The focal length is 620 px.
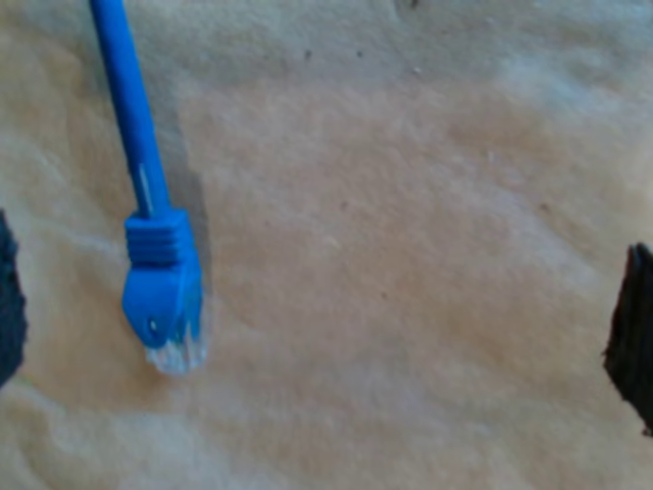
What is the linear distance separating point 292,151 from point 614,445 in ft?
0.40

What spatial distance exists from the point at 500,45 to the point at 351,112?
0.118 ft

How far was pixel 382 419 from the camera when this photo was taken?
16.4 cm

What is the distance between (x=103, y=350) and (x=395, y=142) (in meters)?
0.09

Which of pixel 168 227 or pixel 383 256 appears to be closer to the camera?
pixel 168 227

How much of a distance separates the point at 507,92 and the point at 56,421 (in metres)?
0.13

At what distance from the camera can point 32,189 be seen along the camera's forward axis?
14.3 cm

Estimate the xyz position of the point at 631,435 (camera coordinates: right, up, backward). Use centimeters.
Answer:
(8.3, -5.4, -17.4)

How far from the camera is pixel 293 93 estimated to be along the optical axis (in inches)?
5.57

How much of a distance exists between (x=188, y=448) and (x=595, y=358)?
107 millimetres

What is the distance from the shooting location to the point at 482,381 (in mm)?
165

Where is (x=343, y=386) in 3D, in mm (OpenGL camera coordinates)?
(2, -37, -161)

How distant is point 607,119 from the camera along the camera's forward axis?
144 millimetres

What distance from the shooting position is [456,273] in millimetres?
155

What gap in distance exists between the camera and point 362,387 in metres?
0.16

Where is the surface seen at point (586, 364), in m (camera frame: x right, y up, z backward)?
(0.067, -0.032, -0.165)

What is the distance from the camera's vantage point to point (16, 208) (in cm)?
14.5

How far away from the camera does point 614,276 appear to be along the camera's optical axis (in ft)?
0.52

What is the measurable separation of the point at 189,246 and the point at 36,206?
0.126 feet
